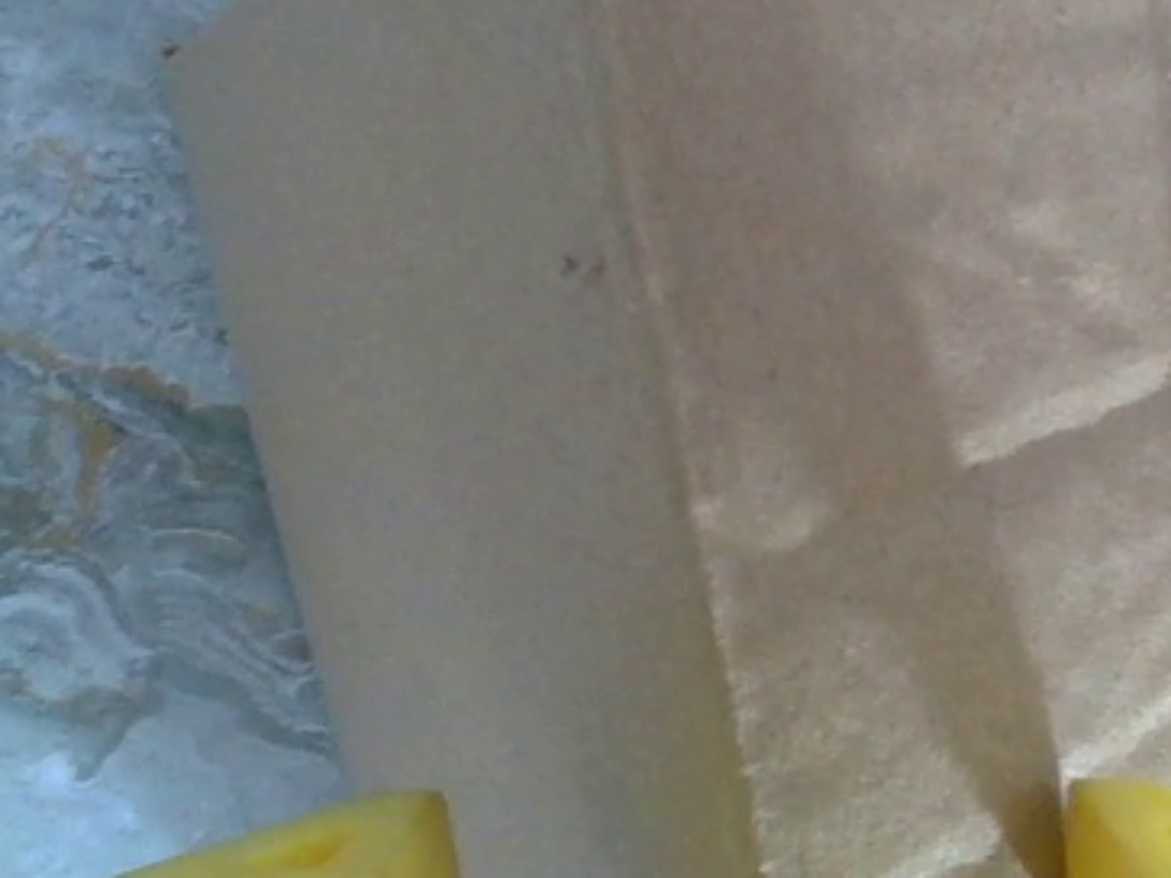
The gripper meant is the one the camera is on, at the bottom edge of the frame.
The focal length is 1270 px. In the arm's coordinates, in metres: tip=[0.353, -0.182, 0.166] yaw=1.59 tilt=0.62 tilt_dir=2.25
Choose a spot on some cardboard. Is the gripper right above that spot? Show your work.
Cardboard: at (682, 146)
Spot straight below the gripper: (746, 853)
Gap right in the image ≈ -0.013 m
Gap up in the image ≈ 0.049 m
Image right, in the arm's axes = (cos(yaw), sin(yaw)) = (cos(1.59), sin(1.59)) = (-0.019, 1.000)
Image up, in the arm's axes = (-sin(yaw), cos(yaw)) = (-1.000, -0.019)
Move = gap right × image right + gap up × image up = -0.013 × (-0.019, 1.000) + 0.049 × (-1.000, -0.019) = (-0.049, -0.014) m
New position = tip + move = (0.353, -0.182) + (-0.049, -0.014) = (0.304, -0.196) m
Distance to move = √((-0.049)² + (-0.014)²) = 0.051 m
Lined up (within 0.02 m)? 0.051 ≥ 0.02, so no
